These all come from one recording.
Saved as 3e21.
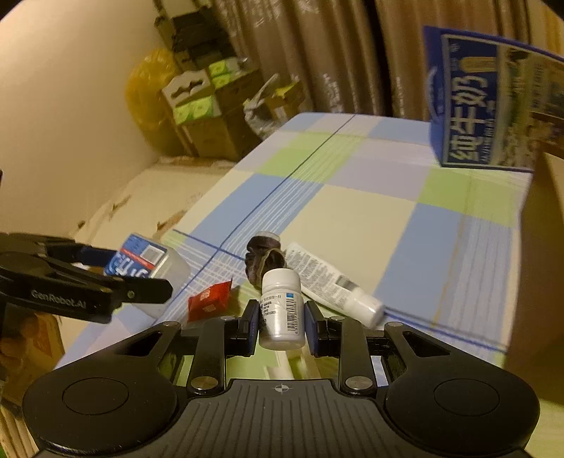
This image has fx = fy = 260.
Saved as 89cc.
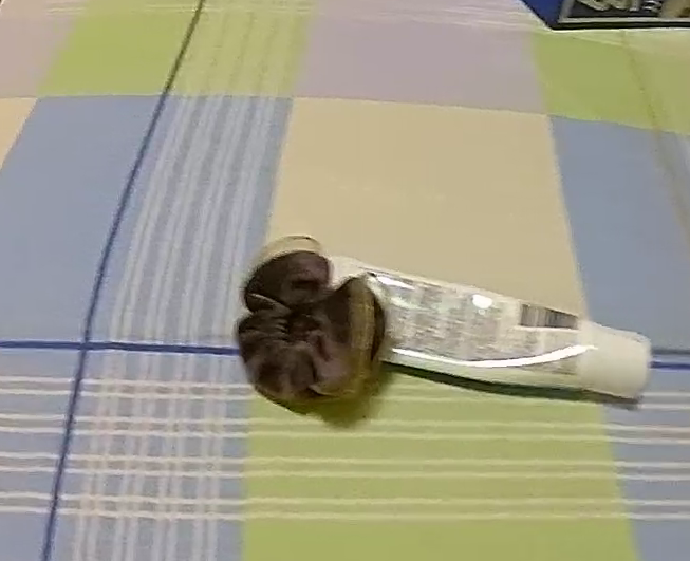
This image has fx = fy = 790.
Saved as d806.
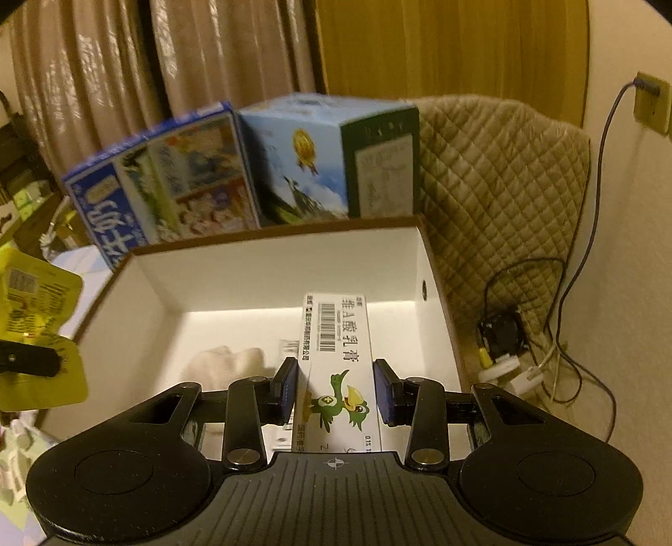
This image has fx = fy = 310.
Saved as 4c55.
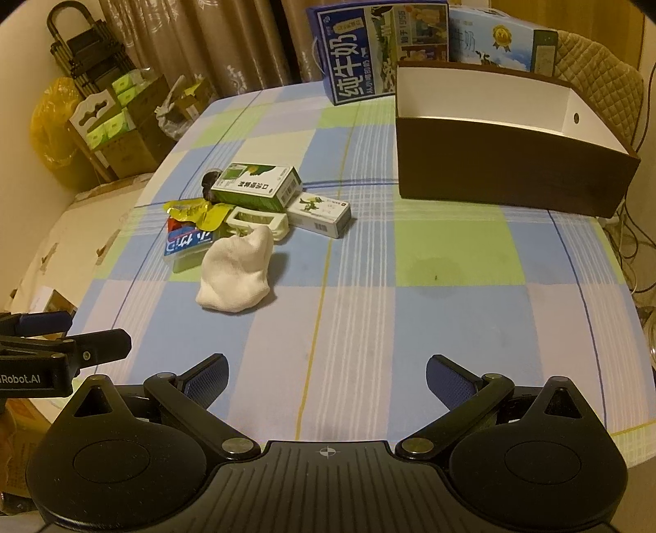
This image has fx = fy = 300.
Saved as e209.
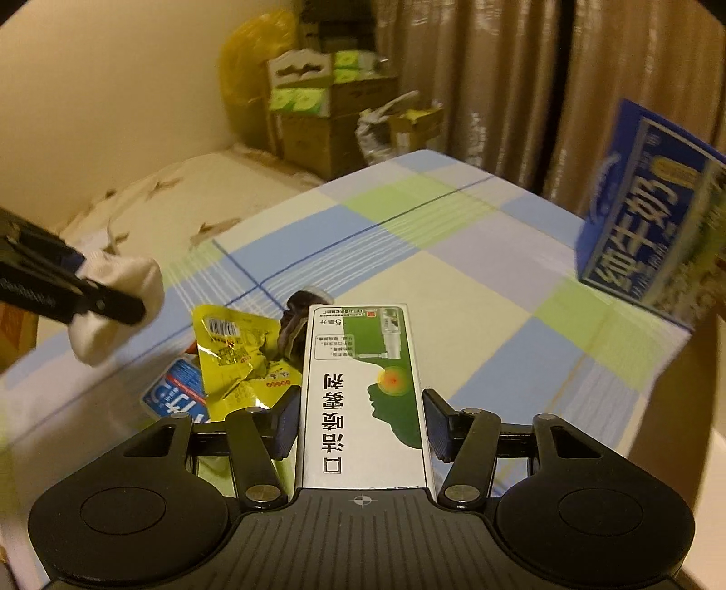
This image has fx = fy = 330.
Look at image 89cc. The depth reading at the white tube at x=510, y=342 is 31.6 centimeters.
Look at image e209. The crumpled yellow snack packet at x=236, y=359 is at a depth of 22.6 centimeters.
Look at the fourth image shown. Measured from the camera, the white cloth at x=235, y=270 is 31.6 centimeters away.
